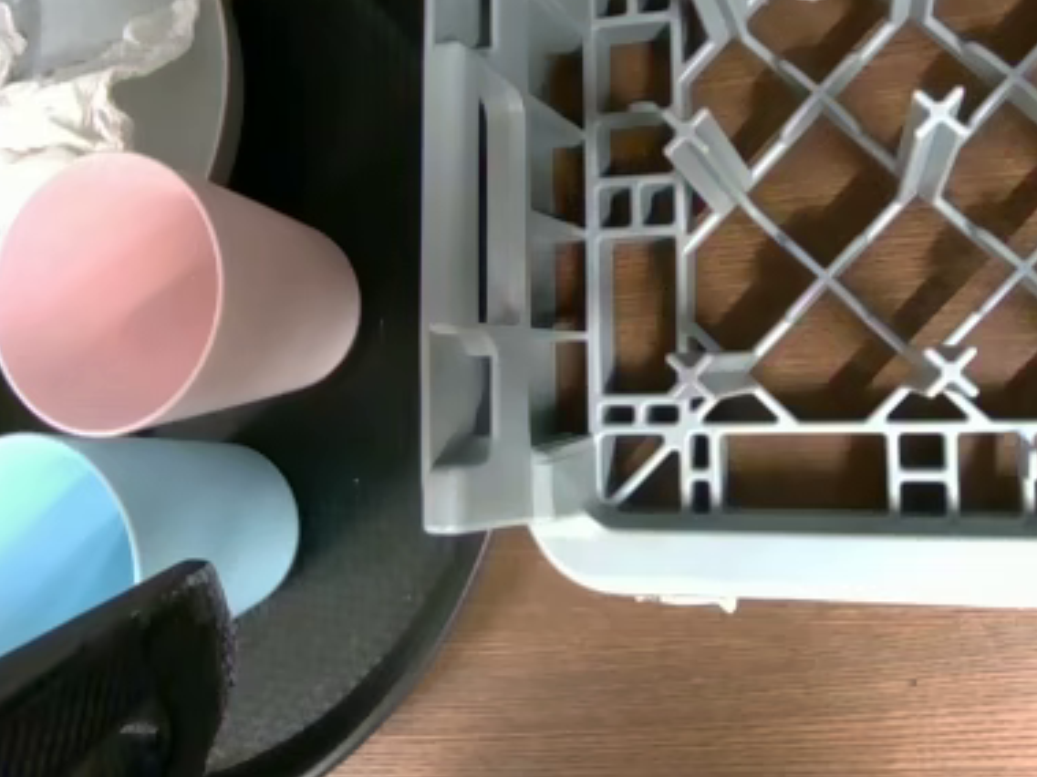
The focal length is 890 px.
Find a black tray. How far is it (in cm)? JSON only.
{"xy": [340, 641], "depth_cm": 30.9}
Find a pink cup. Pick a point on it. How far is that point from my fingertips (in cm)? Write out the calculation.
Where the fingertips would meet: pixel (644, 614), depth: about 9.5 cm
Pink cup: pixel (176, 302), depth: about 27.6 cm
Ahead = object depth - fingertip depth = 27.6 - 9.5 = 18.1 cm
Right of the fingertips: about -14.6 cm
Down from the fingertips: about -3.0 cm
Total distance = sqrt(ahead^2 + right^2 + down^2) = sqrt(18.1^2 + (-14.6)^2 + (-3.0)^2) = 23.4 cm
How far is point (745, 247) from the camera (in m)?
0.284
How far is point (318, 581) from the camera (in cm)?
31.3
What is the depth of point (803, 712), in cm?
27.2
